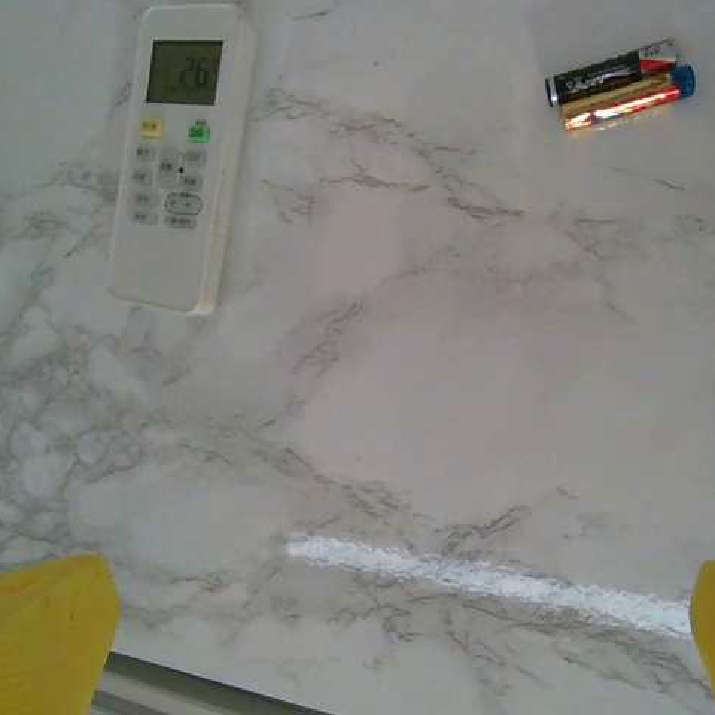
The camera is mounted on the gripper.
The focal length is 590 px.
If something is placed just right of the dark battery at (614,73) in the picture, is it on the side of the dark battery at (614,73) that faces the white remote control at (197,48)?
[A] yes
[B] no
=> B
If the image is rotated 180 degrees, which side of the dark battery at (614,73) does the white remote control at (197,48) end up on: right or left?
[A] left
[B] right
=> B
